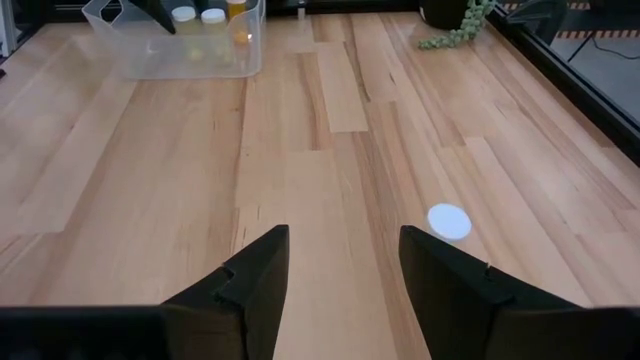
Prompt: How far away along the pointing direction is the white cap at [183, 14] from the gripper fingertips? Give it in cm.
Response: Roughly 33.9cm.

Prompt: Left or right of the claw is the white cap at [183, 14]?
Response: Left.

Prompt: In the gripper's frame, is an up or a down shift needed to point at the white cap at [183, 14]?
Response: Up.

